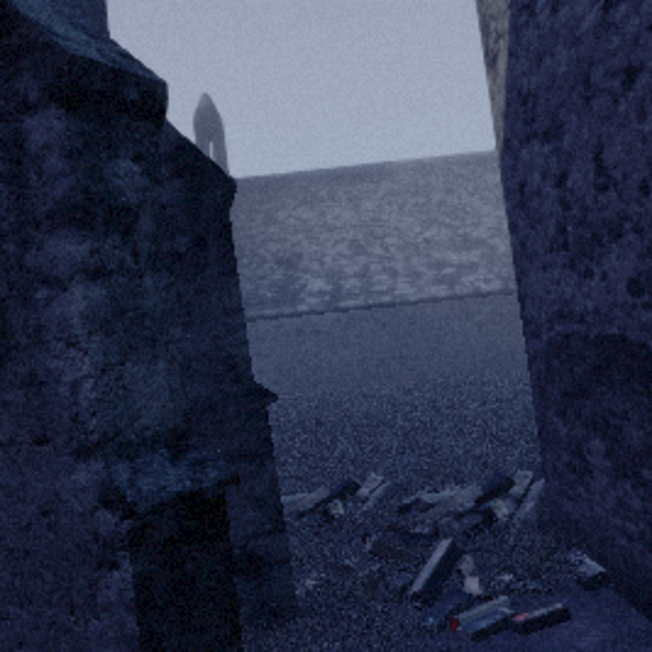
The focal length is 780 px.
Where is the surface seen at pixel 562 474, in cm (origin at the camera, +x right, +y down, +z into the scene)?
(249, 151, 890)

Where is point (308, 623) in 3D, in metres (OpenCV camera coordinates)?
(-0.17, 2.38, 6.87)

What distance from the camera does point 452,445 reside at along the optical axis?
46.9 feet

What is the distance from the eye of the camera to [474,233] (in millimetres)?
30930

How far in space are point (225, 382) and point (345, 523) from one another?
3925 millimetres

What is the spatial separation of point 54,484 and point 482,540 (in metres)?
6.74

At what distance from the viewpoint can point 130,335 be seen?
3.41m

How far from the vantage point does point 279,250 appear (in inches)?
1221

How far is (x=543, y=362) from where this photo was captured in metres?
8.98

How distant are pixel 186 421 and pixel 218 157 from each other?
31719 millimetres

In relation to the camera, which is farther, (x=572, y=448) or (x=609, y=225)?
(x=572, y=448)

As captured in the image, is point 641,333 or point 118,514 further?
point 641,333

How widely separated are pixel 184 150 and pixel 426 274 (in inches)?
921

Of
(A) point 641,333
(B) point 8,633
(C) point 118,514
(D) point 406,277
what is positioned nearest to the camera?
(C) point 118,514

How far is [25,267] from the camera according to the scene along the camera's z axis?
3.29m

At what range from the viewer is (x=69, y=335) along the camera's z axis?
3.21 m

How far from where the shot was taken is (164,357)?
11.8 feet

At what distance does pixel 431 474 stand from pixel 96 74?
31.3 feet

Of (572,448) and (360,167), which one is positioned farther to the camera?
(360,167)

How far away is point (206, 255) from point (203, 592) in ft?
11.9

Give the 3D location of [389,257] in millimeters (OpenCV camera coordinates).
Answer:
(2355, -2816, 30249)

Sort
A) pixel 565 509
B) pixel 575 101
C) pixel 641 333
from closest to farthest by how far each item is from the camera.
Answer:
1. pixel 641 333
2. pixel 575 101
3. pixel 565 509

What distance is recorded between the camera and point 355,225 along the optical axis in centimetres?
3178
